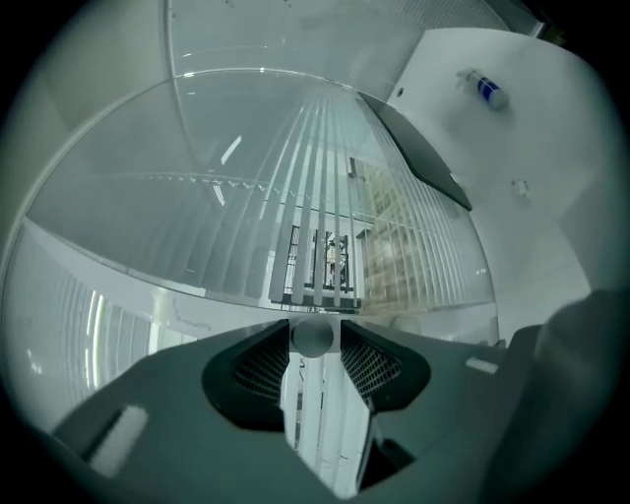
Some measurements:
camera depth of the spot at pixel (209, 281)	12.9 cm
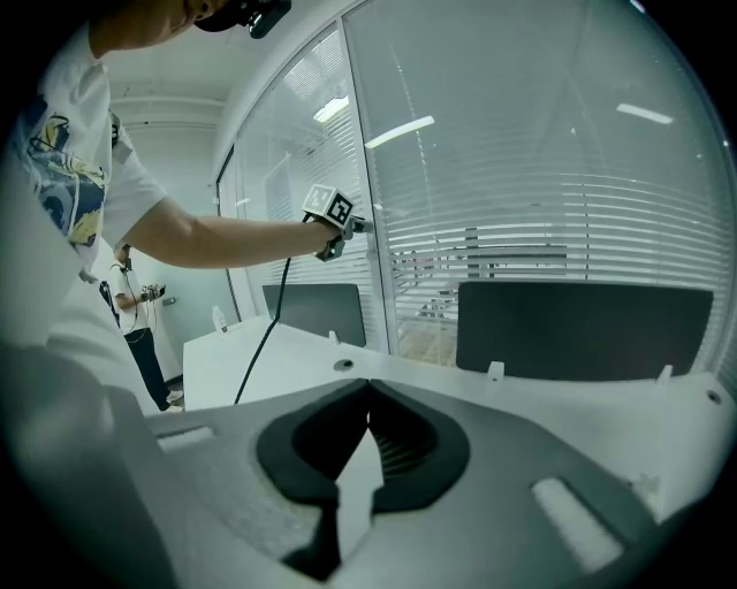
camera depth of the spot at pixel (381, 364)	52.4 cm
